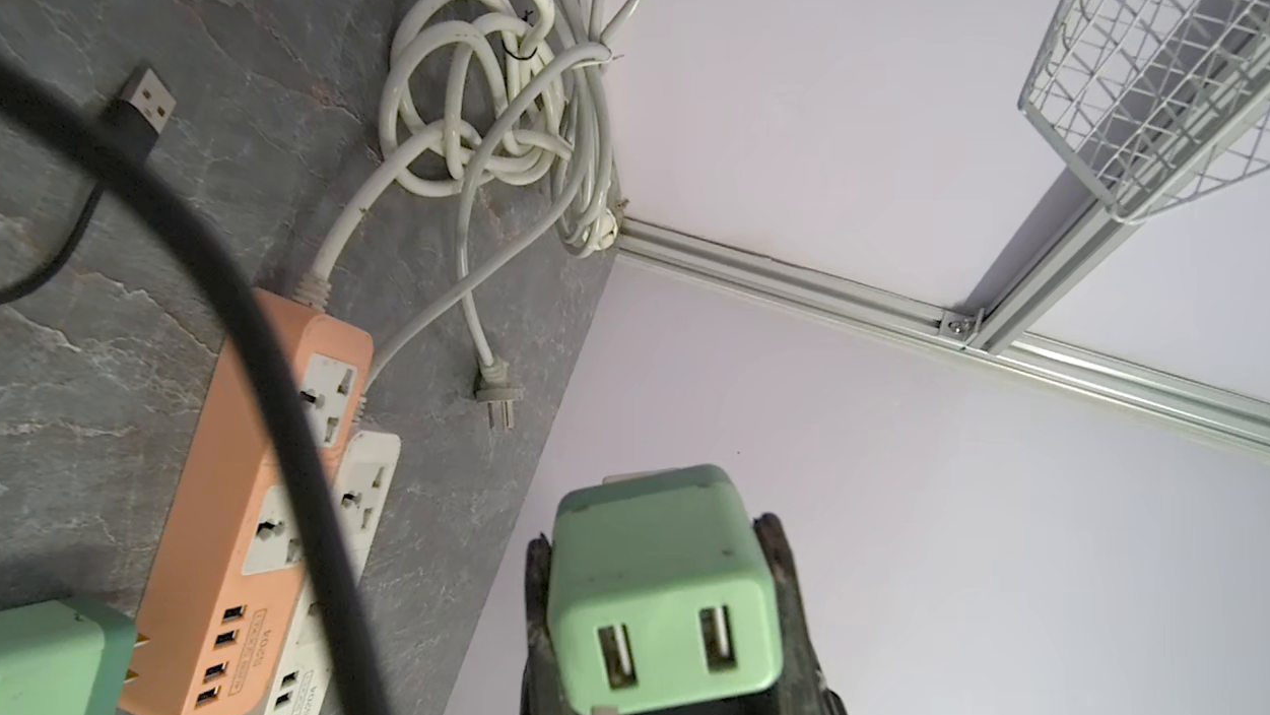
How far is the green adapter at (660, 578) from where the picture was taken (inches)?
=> It's 4.2 inches away.
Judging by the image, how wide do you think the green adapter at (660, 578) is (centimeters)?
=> Looks like 3.4 centimeters.
